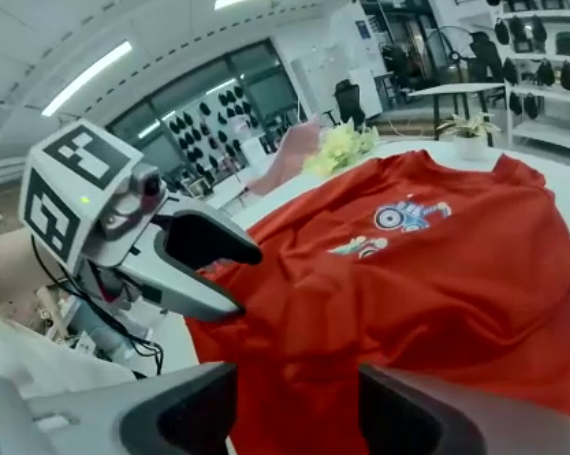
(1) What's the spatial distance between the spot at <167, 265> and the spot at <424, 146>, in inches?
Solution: Roughly 21.0 inches in a straight line.
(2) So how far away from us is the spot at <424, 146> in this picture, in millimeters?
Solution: Looks like 414 millimeters.
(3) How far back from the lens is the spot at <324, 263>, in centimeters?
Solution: 23.3 centimeters from the camera.
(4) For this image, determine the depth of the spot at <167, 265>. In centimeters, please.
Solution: I'd estimate 13.3 centimeters.
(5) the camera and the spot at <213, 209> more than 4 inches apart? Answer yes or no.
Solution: yes
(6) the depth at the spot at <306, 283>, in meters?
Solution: It's roughly 0.195 meters from the lens.
